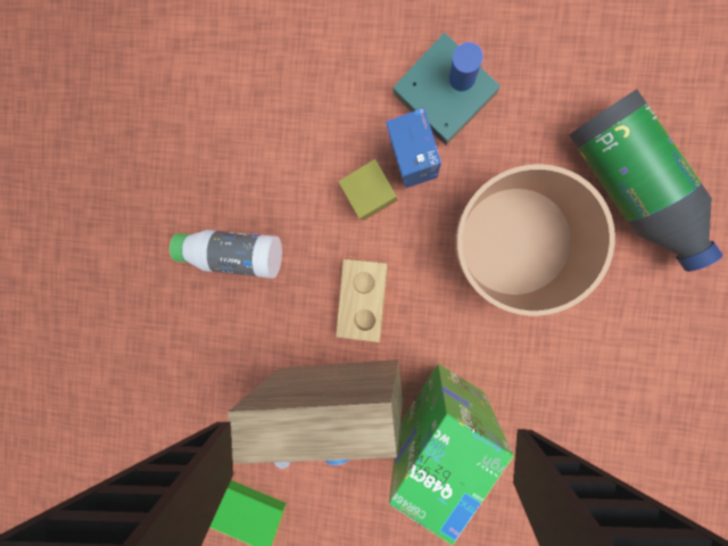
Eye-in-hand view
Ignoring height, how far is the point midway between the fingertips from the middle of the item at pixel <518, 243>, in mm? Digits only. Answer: 126
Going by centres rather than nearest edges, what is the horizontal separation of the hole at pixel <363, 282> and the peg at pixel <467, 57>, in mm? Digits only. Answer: 216
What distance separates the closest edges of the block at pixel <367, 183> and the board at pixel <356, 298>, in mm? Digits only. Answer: 41
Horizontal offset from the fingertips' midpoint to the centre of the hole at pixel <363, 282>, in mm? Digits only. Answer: 48
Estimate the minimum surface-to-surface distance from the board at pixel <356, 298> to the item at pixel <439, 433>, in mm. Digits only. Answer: 63
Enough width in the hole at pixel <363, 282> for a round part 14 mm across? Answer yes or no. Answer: yes
